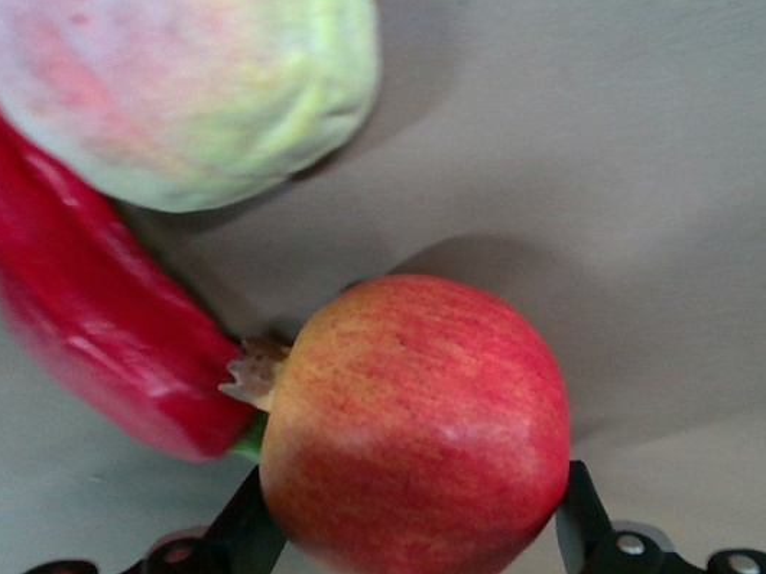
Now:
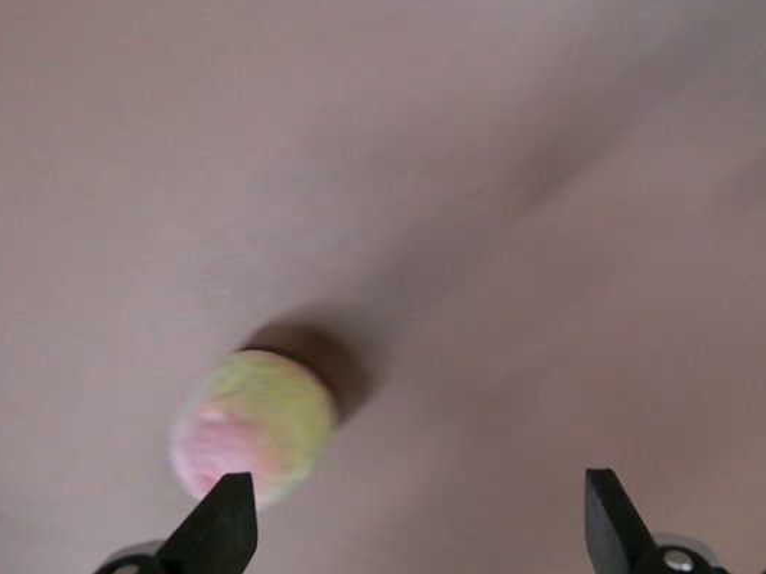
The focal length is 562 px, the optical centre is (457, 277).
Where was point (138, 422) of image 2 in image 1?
out of view
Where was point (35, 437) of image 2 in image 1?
out of view
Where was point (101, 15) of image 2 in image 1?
out of view
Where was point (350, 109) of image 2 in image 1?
out of view
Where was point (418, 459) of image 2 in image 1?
[481, 263]
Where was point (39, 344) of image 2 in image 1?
out of view
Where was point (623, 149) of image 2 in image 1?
out of view
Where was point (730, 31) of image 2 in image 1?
out of view
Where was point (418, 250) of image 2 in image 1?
out of view
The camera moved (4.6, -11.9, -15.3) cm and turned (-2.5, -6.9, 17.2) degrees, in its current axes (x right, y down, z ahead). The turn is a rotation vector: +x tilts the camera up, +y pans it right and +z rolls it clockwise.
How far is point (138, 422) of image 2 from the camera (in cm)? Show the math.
Match in image 1: out of view, so can't triangulate
Depth by eye ≈ 32.9 cm
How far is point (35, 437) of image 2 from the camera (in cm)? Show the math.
Match in image 1: out of view, so can't triangulate
Depth by eye ≈ 34.4 cm
